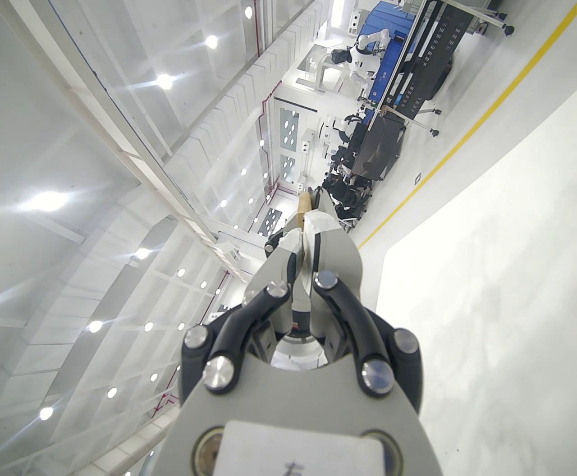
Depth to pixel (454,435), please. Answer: 9.9 inches.
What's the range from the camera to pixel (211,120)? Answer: 168.7 inches.
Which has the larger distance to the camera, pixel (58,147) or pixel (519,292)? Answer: Pixel (58,147) is farther.
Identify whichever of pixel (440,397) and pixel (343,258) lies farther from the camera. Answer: Pixel (440,397) is further away.
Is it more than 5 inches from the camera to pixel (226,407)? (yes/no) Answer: No
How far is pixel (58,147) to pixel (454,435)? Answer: Straight line: 165.7 inches.
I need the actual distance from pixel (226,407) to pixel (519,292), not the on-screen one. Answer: About 13.9 inches, straight-line.
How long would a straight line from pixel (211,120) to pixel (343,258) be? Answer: I get 195.0 inches.
